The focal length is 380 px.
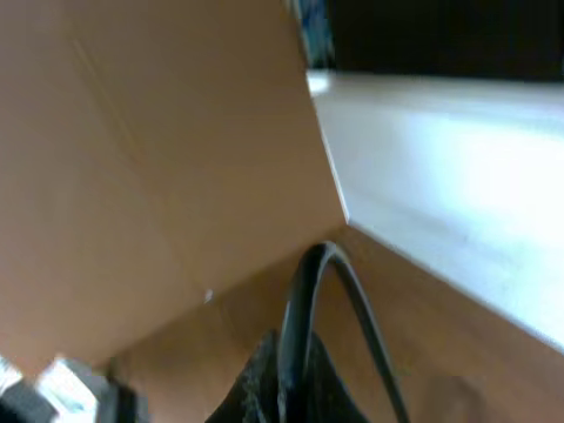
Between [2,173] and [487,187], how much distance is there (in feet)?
2.602

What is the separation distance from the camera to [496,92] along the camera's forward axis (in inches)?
19.67

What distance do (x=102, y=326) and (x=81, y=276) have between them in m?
0.130

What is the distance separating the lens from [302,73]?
2.826ft

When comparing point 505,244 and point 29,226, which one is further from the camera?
point 29,226

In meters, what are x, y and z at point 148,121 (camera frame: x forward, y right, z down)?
(0.744, -0.257, -0.174)

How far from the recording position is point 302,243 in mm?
1014

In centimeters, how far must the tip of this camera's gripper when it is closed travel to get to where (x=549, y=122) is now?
47.7

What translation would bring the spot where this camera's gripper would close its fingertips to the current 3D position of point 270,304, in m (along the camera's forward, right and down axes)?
(0.762, -0.027, 0.175)

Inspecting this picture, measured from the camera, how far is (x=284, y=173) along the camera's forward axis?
36.20 inches

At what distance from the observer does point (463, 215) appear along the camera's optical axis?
2.082 feet

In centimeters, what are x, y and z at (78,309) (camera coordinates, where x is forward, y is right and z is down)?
(79.8, -42.0, 20.3)

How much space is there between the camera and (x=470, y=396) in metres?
0.559

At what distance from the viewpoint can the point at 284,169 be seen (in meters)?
0.917

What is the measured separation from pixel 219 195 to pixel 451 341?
0.548m

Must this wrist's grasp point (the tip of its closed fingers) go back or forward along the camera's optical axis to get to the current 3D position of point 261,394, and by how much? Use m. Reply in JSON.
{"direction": "back", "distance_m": 0.032}

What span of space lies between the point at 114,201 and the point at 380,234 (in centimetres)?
60.0

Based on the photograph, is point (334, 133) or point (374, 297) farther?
point (334, 133)

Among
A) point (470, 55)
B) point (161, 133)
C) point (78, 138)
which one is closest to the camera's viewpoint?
point (78, 138)

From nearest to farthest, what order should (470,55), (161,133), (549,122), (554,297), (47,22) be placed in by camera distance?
(549,122) → (554,297) → (47,22) → (161,133) → (470,55)

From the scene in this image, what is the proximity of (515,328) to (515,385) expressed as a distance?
108 millimetres

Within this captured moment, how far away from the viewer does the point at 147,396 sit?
745mm

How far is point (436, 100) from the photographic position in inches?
22.57

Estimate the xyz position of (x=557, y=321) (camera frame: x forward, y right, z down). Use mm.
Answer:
(558, 417, 166)

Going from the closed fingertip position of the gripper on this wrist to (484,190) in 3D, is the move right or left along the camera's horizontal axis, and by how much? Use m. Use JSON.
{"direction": "right", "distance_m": 0.305}

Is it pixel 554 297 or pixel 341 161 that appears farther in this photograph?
pixel 341 161

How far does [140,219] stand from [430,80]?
2.000 feet
